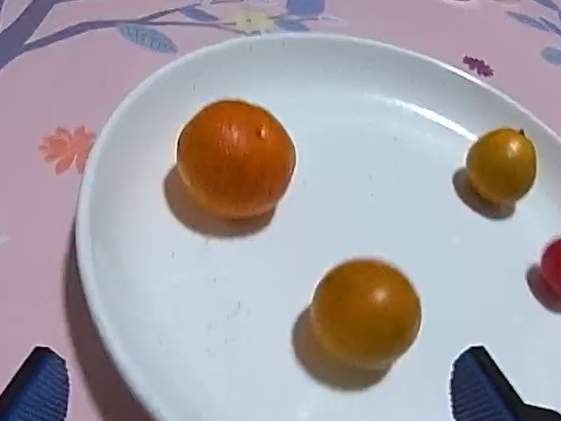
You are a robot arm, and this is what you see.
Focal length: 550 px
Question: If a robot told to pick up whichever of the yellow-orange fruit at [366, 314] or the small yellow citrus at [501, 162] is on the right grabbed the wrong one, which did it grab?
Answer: the yellow-orange fruit

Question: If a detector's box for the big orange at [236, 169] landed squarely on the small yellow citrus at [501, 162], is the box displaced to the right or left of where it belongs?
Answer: right

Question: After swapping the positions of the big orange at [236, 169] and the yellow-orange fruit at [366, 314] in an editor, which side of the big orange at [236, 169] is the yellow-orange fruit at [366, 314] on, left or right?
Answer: left

